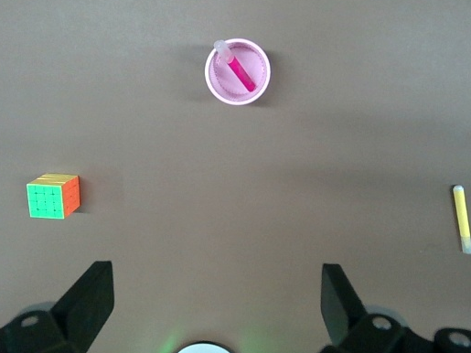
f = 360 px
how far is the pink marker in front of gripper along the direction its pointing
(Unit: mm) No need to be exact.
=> 321
